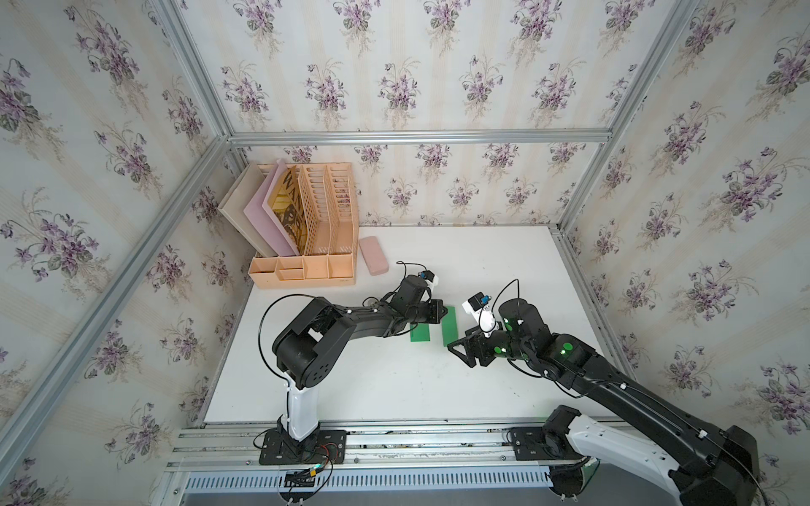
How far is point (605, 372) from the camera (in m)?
0.503
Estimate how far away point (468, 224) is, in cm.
127.0
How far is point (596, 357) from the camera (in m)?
0.525
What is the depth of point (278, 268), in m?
0.996
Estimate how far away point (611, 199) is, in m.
1.014
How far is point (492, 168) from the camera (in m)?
1.094
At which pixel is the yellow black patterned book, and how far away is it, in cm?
(286, 202), 100.0 cm
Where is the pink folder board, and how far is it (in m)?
(259, 206), 0.869 m
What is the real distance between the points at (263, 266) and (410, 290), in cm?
53.9
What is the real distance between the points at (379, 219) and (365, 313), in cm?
68.9
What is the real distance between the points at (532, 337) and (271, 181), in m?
0.828
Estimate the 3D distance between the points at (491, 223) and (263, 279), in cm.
88.2
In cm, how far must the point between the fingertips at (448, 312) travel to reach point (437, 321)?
11.2
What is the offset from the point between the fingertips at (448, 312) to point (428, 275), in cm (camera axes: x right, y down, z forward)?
-6.3, -11.4, -4.5
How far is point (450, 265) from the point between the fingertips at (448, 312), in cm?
22.4
